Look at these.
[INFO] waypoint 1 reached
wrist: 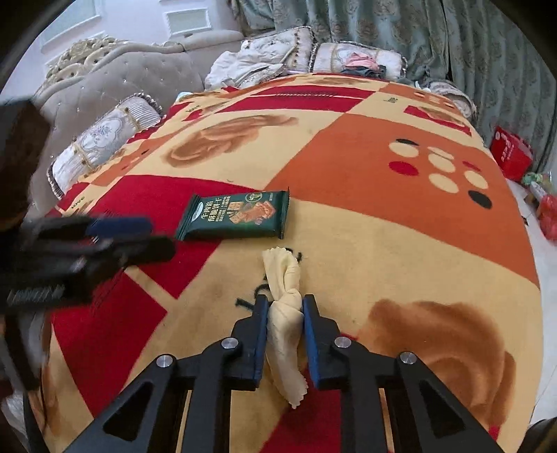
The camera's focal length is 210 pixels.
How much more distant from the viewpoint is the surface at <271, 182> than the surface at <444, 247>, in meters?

around 0.073 m

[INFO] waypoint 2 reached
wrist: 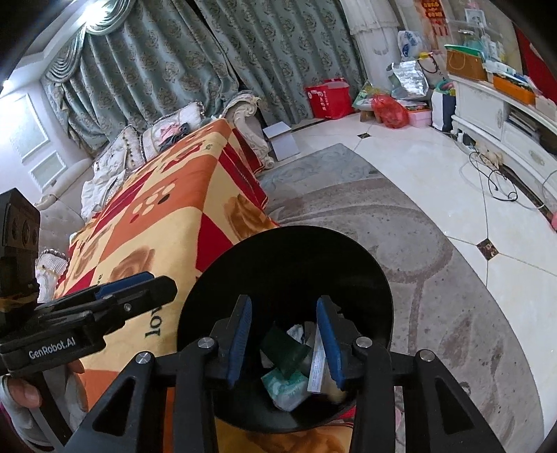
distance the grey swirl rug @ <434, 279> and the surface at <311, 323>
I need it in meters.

around 0.528 m

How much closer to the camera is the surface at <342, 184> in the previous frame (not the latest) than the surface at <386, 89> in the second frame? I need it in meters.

1.127 m

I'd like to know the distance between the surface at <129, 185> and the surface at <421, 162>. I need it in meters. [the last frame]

around 1.495 m

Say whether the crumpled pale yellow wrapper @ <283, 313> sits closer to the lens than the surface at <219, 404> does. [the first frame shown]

no

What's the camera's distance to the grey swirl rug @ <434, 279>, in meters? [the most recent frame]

around 0.560 m

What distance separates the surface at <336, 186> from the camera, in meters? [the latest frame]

around 1.016 m

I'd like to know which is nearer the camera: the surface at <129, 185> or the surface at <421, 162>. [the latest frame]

the surface at <129, 185>

